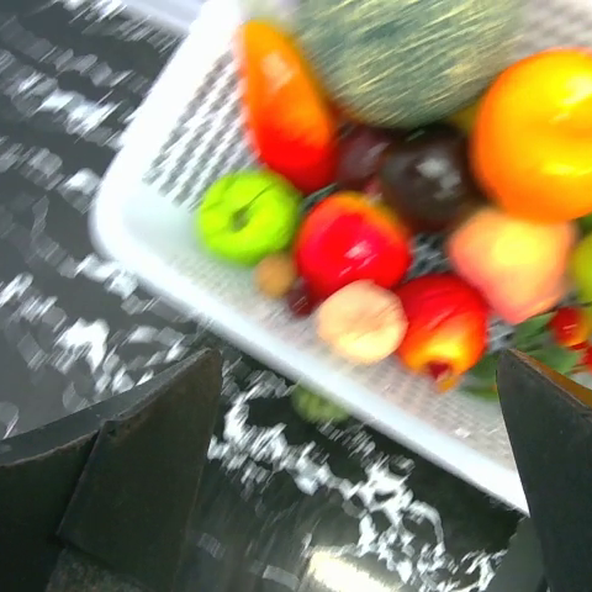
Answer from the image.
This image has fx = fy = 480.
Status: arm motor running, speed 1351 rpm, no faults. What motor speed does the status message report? 1351 rpm
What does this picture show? A white basket of colourful, fruit-like items sits on a black and white marbled surface, with dark gripper fingers at the lower edges of the view.
Forward distance along the approach axis, fingertips to the basket at (119, 197)? Give it in cm. Reply in plain English. The basket at (119, 197) lies ahead of the gripper tips, along the gripper axis, by 14.2 cm.
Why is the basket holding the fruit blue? The basket isn't blue; it's white.
